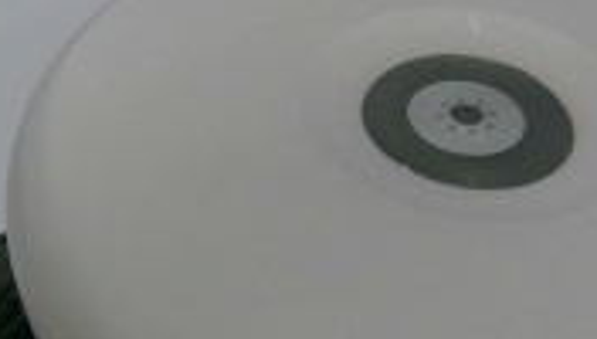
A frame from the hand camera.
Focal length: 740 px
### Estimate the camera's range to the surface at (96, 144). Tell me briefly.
It's 0.065 m away.

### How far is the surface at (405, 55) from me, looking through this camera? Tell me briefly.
About 0.074 m from the camera.

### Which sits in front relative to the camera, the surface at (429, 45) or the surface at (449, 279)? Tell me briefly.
Closer: the surface at (449, 279)

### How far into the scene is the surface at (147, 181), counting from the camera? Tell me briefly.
I'd say 0.062 m.

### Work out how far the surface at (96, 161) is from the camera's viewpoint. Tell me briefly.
It's 0.063 m away.

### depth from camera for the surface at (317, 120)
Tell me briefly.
Depth: 0.067 m.

